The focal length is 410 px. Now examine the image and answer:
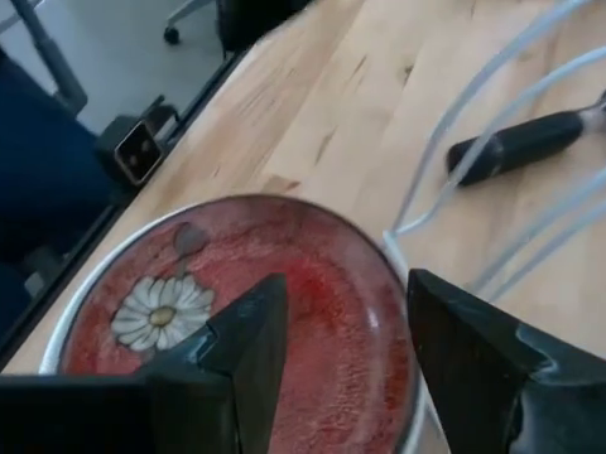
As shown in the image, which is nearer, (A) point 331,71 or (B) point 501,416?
(B) point 501,416

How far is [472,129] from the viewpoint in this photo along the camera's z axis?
37.2 cm

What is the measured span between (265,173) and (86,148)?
418mm

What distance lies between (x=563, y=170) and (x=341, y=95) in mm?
212

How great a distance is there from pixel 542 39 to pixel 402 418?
0.414 metres

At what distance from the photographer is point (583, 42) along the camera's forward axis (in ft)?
1.363

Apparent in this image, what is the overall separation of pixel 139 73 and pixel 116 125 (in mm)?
1637

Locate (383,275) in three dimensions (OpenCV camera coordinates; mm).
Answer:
(52, 32, 269)

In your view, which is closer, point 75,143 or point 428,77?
point 428,77

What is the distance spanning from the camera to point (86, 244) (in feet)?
1.155

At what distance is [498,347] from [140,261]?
0.883ft

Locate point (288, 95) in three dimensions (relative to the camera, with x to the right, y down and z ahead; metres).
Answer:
(-0.015, -0.136, 0.423)

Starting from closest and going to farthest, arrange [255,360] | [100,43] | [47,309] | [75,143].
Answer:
[255,360] < [47,309] < [75,143] < [100,43]

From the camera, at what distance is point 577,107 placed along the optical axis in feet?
1.215

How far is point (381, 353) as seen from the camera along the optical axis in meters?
0.248

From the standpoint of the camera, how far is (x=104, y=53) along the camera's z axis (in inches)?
74.22

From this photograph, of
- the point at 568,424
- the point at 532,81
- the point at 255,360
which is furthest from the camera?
the point at 532,81

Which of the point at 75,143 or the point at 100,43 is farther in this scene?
the point at 100,43

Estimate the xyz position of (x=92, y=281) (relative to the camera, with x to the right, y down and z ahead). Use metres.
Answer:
(-0.143, 0.037, 0.279)

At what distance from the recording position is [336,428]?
230 mm

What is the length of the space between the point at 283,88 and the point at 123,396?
42.5 centimetres

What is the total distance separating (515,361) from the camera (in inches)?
2.41

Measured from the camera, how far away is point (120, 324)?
0.273 m
